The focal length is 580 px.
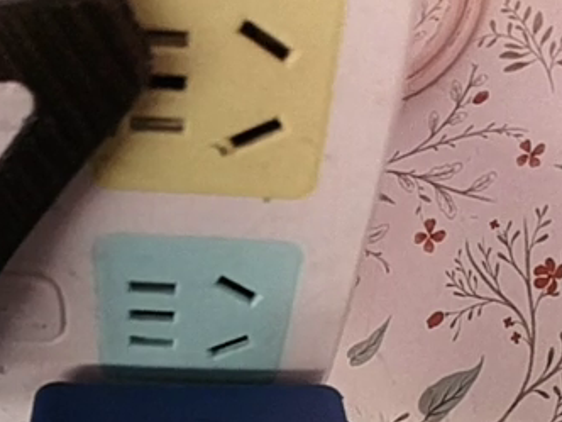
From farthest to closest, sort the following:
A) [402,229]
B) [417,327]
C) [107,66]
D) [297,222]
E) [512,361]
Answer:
[402,229] > [417,327] > [512,361] > [297,222] > [107,66]

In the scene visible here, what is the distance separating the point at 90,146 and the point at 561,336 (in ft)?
0.567

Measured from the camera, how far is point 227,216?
87mm

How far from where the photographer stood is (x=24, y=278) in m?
0.088

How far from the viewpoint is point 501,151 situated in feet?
0.741

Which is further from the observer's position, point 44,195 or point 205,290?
point 205,290

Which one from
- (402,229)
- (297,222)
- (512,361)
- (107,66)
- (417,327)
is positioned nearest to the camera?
(107,66)

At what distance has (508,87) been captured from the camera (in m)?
0.233

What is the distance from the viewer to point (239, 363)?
0.336 feet

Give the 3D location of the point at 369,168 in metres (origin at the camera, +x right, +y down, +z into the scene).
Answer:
(0.014, -0.007, 0.088)

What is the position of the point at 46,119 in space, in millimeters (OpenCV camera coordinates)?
(-29, -12, 68)

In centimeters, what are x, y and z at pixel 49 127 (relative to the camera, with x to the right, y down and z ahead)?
(-2.9, -1.1, 6.9)

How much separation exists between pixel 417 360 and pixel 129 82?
0.608 ft

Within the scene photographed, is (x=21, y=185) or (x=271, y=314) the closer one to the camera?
(x=21, y=185)

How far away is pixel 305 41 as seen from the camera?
0.250 feet

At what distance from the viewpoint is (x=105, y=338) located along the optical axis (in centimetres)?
9.6

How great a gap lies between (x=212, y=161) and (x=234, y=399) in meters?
0.044

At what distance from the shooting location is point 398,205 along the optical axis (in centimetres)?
25.6

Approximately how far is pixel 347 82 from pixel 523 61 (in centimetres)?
18.4

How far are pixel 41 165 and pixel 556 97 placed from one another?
20.6cm

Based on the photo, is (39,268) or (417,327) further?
(417,327)

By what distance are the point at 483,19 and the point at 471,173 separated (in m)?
0.078

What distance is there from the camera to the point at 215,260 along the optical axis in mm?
91
